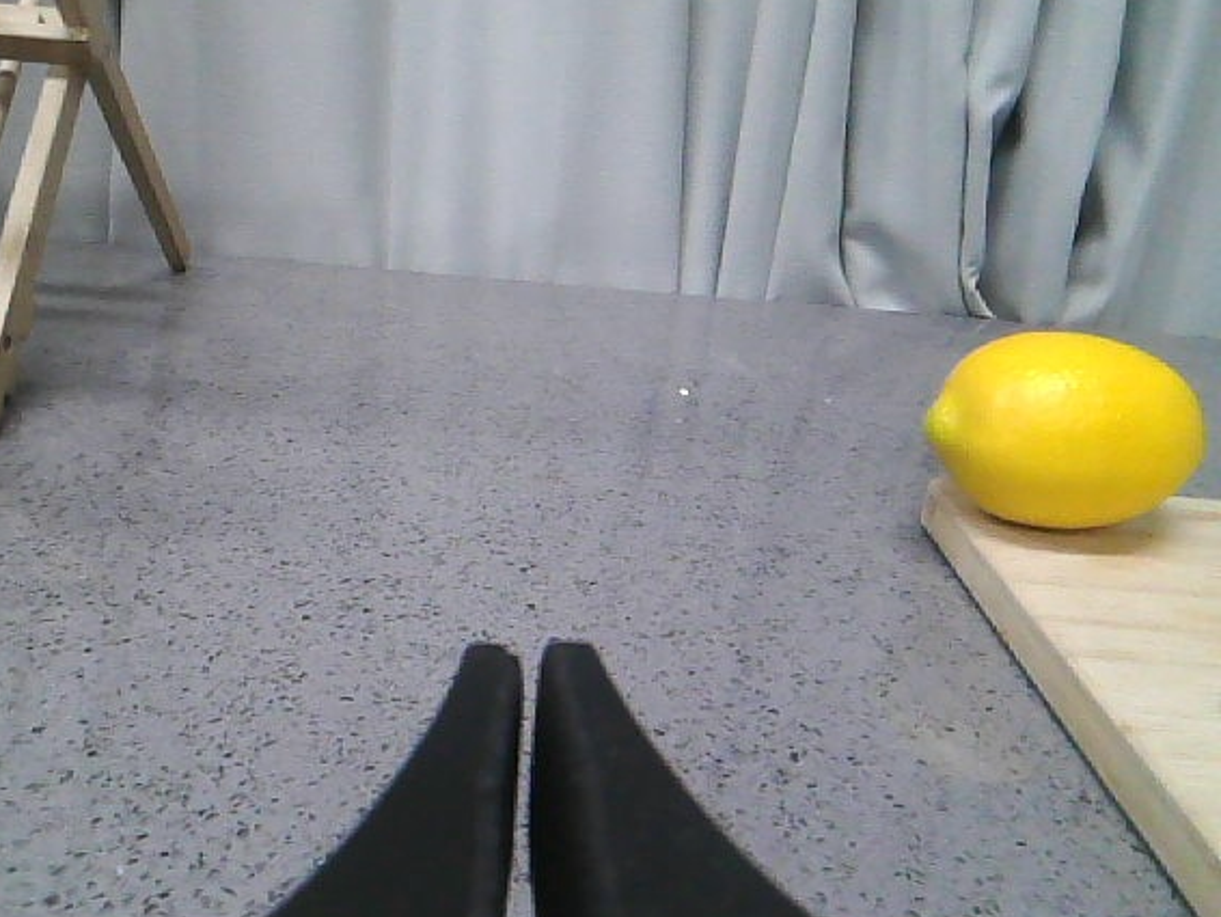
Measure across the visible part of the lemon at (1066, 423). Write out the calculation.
Actual size ≈ 6.4 cm
Endpoints: (1066, 333), (1066, 529)
Size in the image = 529 − 333 = 196 px
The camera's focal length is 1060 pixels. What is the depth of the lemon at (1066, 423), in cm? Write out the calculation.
Depth = focal length × actual size ÷ size in the image = 1060 × 6.4 ÷ 196 = 34.6 cm
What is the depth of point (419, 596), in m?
0.324
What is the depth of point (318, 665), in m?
0.287
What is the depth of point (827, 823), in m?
0.246
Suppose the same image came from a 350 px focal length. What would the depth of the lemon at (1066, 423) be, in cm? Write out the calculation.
Depth = focal length × actual size ÷ size in the image = 350 × 6.4 ÷ 196 = 11.4 cm
